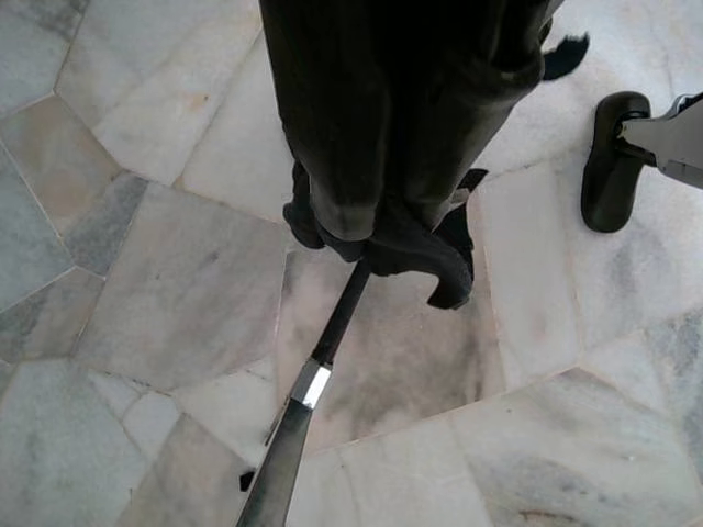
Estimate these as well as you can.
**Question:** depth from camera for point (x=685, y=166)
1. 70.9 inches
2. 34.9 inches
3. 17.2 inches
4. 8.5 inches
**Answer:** 3.

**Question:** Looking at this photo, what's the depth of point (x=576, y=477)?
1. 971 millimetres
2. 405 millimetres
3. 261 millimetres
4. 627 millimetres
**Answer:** 4.

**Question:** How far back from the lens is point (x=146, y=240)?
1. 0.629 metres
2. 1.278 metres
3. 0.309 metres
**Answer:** 1.

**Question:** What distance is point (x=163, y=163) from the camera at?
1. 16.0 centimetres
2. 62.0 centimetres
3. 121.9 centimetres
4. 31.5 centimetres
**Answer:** 2.

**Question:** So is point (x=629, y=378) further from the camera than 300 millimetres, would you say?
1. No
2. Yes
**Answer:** 2.

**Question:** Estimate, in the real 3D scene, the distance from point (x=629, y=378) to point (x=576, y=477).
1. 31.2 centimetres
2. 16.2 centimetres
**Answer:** 2.

